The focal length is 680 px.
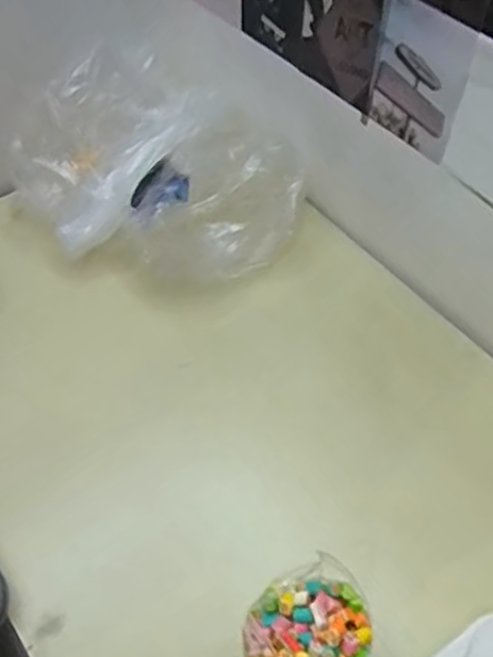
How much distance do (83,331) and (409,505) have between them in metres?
0.444

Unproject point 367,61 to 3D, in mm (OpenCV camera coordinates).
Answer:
(137, -302, 768)

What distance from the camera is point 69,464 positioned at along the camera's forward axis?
76.9 centimetres

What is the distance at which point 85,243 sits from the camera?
35.18 inches

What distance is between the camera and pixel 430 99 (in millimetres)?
723

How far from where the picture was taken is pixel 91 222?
886 millimetres

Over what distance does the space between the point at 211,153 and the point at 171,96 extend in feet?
0.469

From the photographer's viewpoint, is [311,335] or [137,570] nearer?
[137,570]

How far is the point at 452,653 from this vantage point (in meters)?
0.624

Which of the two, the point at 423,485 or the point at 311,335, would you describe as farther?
the point at 311,335

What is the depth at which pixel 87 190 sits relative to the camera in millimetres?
911

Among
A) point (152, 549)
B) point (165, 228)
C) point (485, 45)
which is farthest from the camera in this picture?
point (165, 228)

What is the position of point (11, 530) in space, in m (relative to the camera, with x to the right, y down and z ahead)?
(-0.245, 0.210, 0.712)

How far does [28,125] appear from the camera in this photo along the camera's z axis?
3.261 ft

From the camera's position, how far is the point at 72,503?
737 mm

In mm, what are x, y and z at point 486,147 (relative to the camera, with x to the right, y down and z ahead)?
(245, -186, 700)

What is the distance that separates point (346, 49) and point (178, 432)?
48.8 centimetres

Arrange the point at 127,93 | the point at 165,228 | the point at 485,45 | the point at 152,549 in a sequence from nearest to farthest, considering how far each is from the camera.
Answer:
the point at 485,45
the point at 152,549
the point at 165,228
the point at 127,93

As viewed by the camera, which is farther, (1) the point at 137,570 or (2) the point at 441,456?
(2) the point at 441,456

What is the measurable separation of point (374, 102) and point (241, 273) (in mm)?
268

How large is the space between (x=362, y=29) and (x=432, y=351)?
1.269 ft

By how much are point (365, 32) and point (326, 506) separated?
0.522 metres

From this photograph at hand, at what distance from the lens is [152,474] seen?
762 mm
